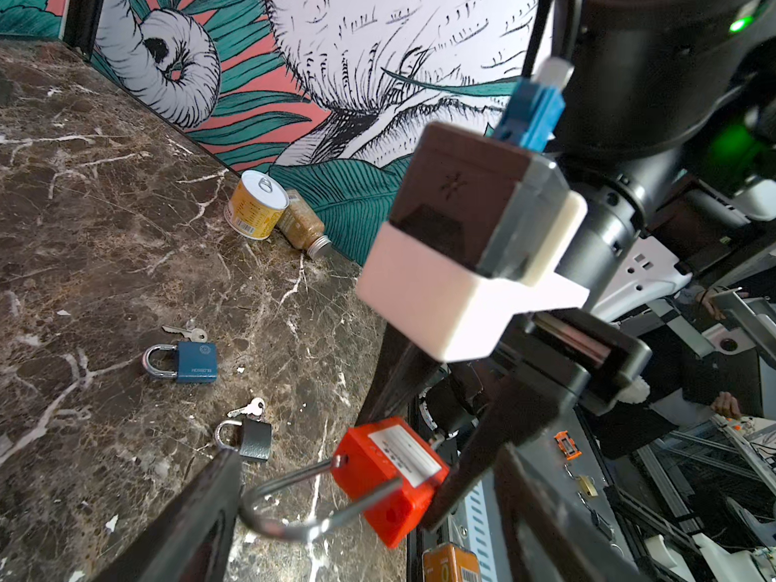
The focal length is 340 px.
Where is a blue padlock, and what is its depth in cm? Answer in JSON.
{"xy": [194, 353], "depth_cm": 32.3}
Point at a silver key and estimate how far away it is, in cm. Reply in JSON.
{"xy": [255, 408], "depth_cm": 33.7}
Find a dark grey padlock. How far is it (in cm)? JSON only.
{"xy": [255, 441], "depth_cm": 30.7}
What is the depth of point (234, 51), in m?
0.58
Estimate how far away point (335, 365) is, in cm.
44.7
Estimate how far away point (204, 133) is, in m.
0.65
